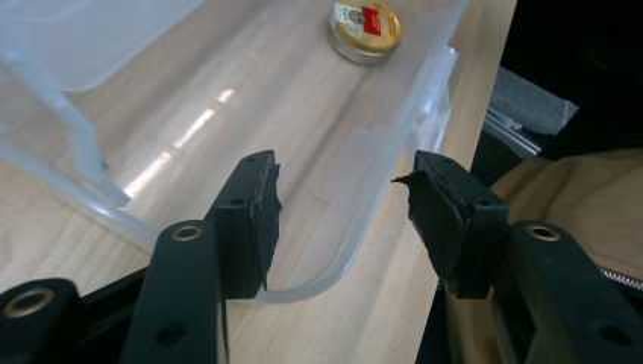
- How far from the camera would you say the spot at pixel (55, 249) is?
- 19.2 cm
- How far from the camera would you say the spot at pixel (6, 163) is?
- 20.4 cm
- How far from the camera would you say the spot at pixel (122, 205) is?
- 21.2 cm
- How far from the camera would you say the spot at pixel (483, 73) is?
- 37.2 cm
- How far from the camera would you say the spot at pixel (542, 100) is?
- 146.5 cm
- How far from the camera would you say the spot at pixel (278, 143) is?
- 26.2 cm
